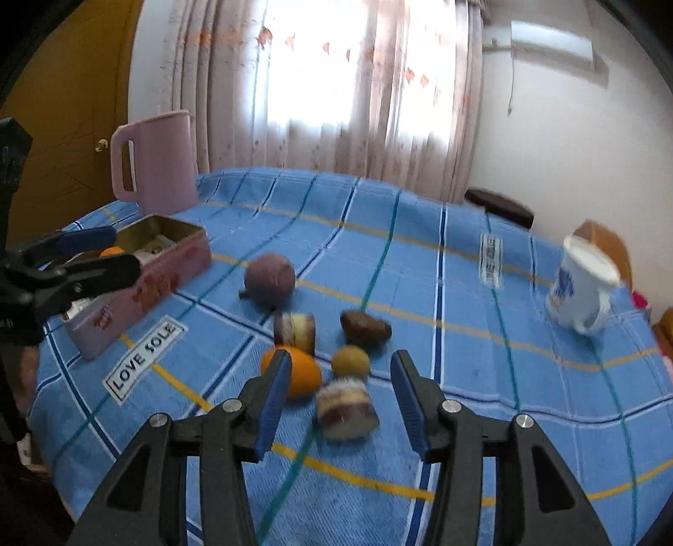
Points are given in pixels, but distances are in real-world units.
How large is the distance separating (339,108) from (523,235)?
4.066ft

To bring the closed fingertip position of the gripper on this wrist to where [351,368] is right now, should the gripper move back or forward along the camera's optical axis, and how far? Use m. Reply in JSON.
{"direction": "forward", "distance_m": 0.043}

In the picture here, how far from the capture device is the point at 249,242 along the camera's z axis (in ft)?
1.110

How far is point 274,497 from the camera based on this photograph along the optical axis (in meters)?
0.105

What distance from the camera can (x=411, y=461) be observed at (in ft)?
0.420

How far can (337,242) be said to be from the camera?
35.2 centimetres

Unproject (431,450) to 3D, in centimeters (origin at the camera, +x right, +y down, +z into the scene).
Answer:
(2.6, 4.5, 5.9)

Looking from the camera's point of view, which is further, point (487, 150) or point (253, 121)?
point (487, 150)

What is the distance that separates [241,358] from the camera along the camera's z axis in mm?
186

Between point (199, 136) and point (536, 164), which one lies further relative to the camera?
point (536, 164)

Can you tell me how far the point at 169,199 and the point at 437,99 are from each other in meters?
1.972

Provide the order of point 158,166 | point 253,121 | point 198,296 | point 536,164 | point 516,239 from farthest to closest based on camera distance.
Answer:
point 536,164
point 253,121
point 158,166
point 516,239
point 198,296

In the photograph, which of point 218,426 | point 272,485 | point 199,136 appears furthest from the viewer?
point 199,136

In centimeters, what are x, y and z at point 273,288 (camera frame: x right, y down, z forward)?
(-5.5, -0.1, 21.3)

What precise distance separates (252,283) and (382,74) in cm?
153.7

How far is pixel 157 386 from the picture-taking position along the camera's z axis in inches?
5.87

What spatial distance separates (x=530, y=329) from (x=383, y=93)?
1519 mm

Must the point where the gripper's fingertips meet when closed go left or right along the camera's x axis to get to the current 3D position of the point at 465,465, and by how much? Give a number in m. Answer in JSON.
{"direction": "right", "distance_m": 0.030}

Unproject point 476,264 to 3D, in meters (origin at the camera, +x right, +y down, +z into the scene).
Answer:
(0.196, -0.035, 0.330)

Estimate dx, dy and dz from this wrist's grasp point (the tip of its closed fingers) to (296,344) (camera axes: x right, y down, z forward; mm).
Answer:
(-30, 1, 44)

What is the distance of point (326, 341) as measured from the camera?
21.0 cm

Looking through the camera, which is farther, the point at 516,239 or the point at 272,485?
the point at 516,239

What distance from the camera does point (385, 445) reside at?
0.138m

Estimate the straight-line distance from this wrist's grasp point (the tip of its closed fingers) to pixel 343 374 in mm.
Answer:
49

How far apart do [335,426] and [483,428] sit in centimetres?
8.6

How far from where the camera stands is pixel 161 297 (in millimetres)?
225

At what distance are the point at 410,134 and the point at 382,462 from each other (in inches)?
72.97
